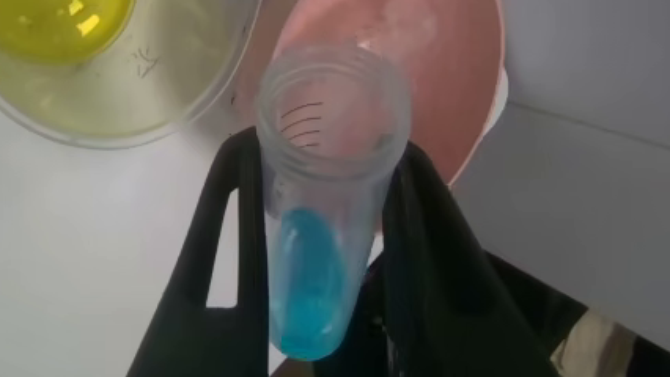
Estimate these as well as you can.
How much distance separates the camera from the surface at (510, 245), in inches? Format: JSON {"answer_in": 27.8}
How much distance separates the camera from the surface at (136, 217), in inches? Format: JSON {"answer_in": 10.3}
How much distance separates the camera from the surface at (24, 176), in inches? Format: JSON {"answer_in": 8.6}
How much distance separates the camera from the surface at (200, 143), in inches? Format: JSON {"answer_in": 10.6}
